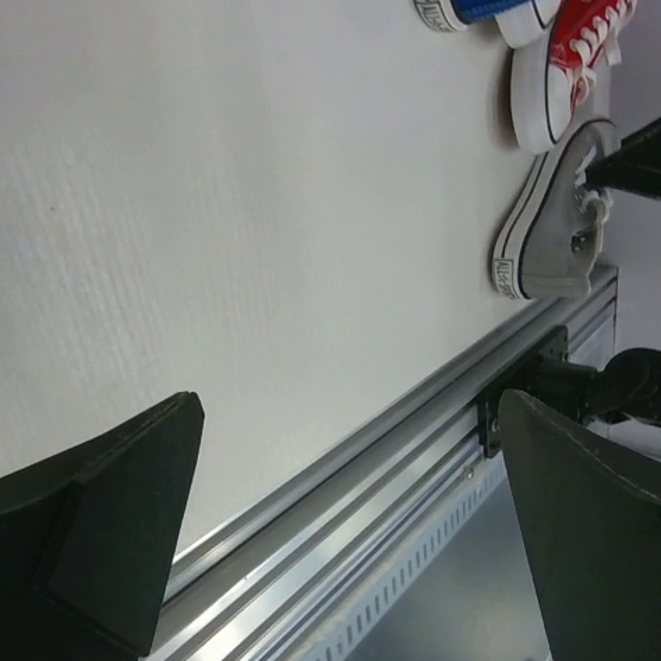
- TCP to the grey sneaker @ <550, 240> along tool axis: 0.278 m
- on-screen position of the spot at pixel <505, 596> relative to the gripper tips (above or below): below
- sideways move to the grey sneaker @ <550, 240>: 0.170 m to the right
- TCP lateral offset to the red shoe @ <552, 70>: 0.157 m to the right
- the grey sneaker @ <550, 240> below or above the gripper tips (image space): above
